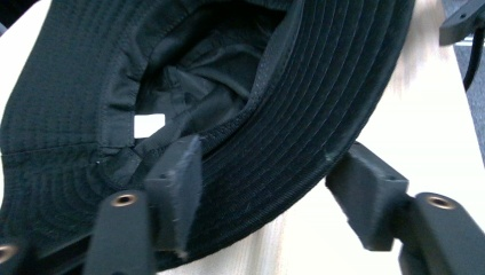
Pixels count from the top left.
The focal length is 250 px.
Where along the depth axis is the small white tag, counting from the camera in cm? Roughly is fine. roughly 24 cm
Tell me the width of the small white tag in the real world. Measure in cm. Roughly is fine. roughly 3 cm
